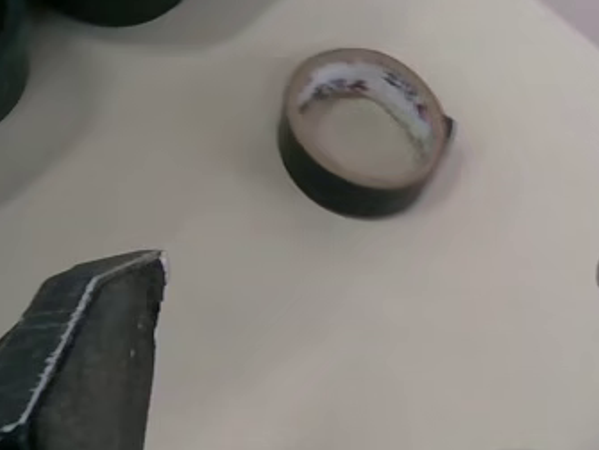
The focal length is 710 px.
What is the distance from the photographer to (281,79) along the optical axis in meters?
0.24

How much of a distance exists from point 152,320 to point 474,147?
16.9cm

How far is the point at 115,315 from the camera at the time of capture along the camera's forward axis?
80mm

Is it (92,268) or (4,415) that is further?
(92,268)

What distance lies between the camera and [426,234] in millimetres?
219

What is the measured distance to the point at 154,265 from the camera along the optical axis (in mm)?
100

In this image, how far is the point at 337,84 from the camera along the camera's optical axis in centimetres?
22.7

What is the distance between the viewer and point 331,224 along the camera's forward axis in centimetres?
21.4

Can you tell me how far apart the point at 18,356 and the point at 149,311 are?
3.0 centimetres

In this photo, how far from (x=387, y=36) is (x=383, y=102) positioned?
42 millimetres

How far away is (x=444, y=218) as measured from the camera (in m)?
0.22

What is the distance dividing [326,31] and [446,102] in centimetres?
4.9

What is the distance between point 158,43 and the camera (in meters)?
0.23

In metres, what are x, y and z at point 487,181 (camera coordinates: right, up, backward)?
(0.063, 0.015, -0.234)

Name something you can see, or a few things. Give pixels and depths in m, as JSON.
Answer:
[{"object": "tape roll", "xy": [365, 133], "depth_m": 0.221}]

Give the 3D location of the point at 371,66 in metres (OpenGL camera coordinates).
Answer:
(0.024, 0.052, -0.233)
